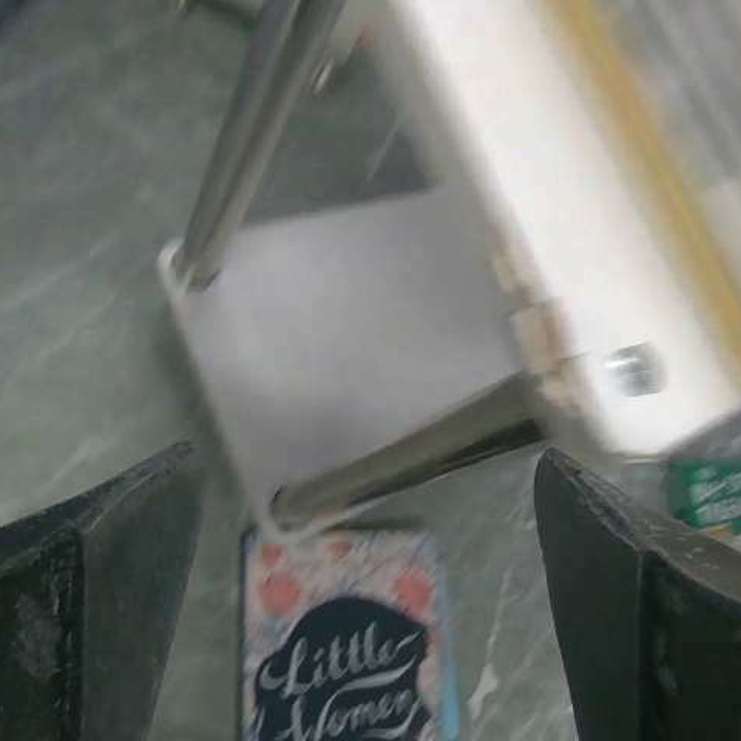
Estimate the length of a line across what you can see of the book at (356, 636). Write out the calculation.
True size ≈ 13.3 cm
Edges: (243, 636), (445, 636)
Apparent size = 445 − 243 = 202 px
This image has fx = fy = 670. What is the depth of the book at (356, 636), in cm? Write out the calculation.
Distance from the camera = focal length × true size / apparent size = 670 × 13.3 / 202 = 44.1 cm
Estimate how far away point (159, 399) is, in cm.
44.9
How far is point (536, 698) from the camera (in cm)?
50.5
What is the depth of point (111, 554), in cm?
9.8
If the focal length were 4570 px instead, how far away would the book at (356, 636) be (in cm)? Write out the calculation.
Distance from the camera = focal length × true size / apparent size = 4570 × 13.3 / 202 = 300.9 cm
